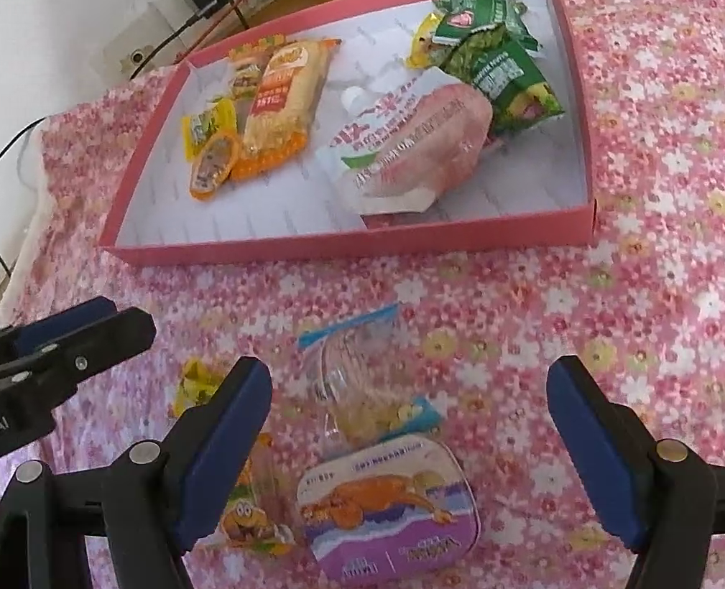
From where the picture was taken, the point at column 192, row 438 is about 8 centimeters away.
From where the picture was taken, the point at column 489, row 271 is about 17 centimeters away.
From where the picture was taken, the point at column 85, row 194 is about 34 centimeters away.
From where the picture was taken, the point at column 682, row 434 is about 12 centimeters away.
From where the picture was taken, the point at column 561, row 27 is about 18 centimeters away.
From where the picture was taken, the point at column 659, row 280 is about 14 centimeters away.
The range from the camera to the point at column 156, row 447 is 8 centimeters.
